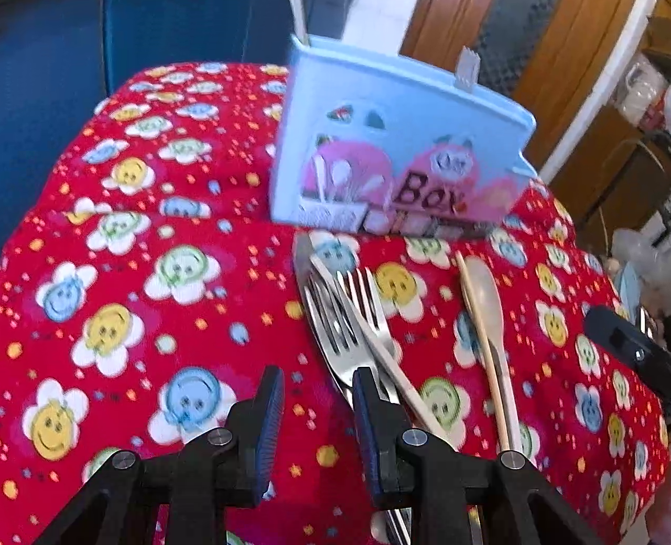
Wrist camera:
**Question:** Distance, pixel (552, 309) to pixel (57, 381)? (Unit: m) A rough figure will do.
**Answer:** 0.33

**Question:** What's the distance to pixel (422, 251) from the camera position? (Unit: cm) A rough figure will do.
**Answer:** 22

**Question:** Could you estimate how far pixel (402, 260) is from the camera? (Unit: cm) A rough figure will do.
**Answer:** 21

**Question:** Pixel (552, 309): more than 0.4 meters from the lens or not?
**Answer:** No

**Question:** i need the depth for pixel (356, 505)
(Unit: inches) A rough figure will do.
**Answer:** 4

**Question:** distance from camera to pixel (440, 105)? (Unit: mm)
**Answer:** 151

